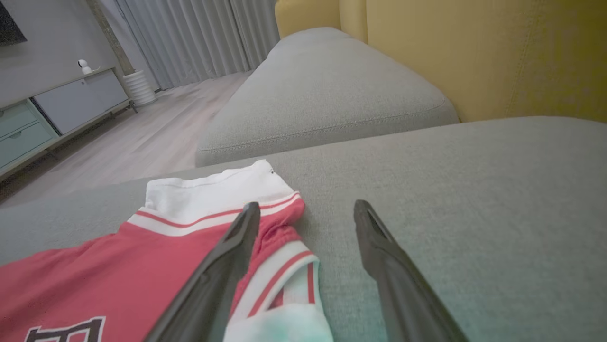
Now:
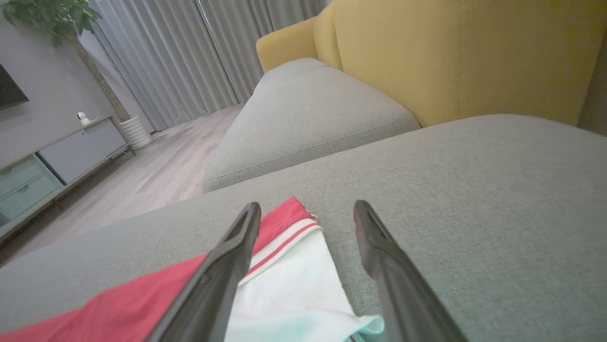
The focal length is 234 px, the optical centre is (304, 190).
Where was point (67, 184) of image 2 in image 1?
[63, 135]
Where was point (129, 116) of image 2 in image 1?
[133, 69]
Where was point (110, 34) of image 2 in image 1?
out of view
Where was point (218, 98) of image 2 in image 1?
[228, 61]
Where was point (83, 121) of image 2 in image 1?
[84, 70]
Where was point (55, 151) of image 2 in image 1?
[51, 98]
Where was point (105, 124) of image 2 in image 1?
[106, 76]
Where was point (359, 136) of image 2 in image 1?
[386, 120]
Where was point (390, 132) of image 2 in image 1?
[424, 121]
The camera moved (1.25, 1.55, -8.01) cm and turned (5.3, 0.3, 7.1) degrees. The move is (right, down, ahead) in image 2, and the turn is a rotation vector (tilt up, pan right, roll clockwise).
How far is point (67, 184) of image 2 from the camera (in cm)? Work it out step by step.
Match in image 1: (63, 135)
Lens distortion: too large to triangulate
Depth by eye ≈ 186.8 cm
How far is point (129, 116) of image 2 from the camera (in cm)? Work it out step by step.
Match in image 1: (133, 69)
Lens distortion: small
Without the rotation = (133, 69) rotated by (-5.3, -0.3, -7.1) degrees = (126, 116)
Parallax in x = 126 − 129 = -3 px, too small to triangulate
Depth by eye ≈ 292.9 cm
